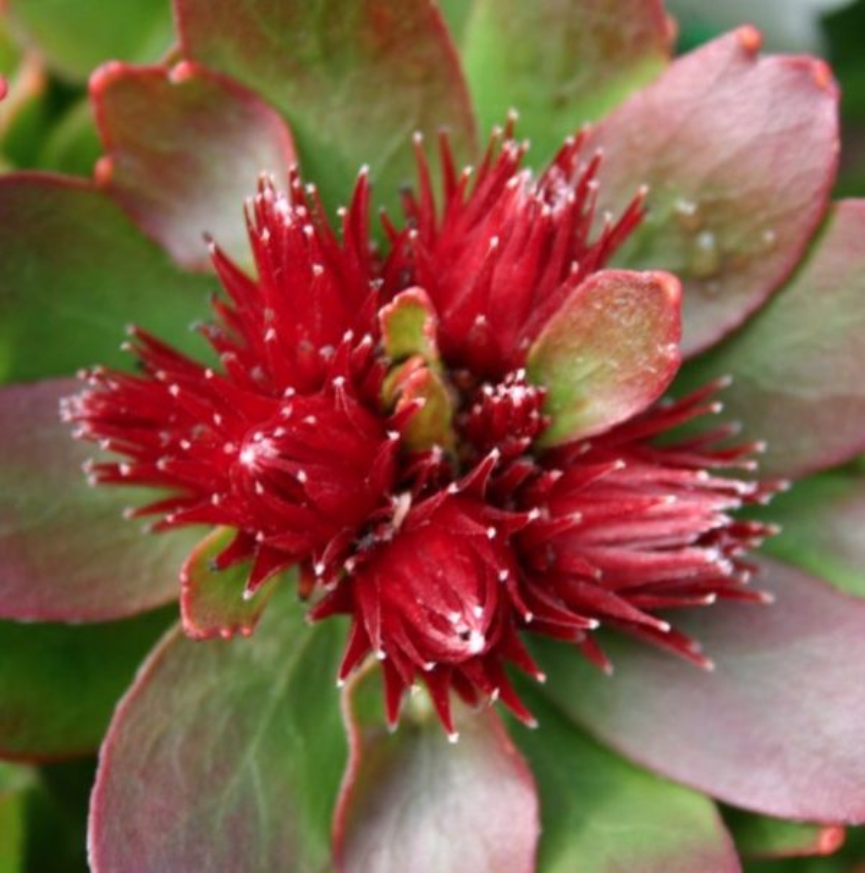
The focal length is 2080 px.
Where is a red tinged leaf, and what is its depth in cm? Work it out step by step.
Pixel: (722, 175)
Endpoints: (688, 353), (751, 28)
Size in pixels = sqrt((751 - 688)^2 + (353 - 28)^2) = 331 px
True size: about 2.9 cm
Distance from the camera = focal length * true size / size in pixels = 2080 * 2.9 / 331 = 18.2 cm
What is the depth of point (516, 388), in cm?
16.6
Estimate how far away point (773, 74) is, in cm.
17.8
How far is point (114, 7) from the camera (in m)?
0.209
